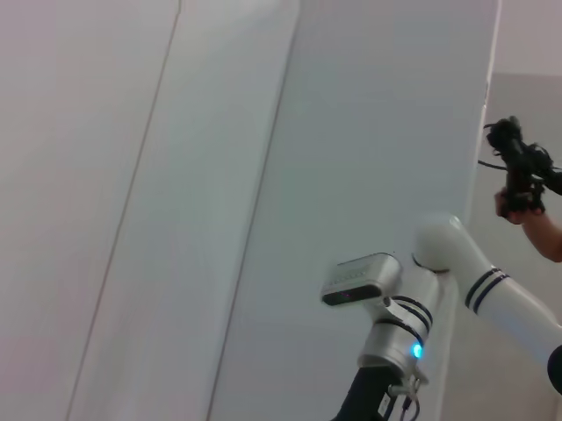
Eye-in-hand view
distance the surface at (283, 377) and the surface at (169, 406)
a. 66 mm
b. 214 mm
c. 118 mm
b.
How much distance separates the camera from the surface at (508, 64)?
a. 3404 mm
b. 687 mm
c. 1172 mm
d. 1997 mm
d.
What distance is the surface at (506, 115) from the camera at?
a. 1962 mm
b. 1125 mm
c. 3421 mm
a.
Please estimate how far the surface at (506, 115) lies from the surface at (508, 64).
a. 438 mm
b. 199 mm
b.
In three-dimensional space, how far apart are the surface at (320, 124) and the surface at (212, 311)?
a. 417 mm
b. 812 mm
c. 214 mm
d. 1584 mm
a.
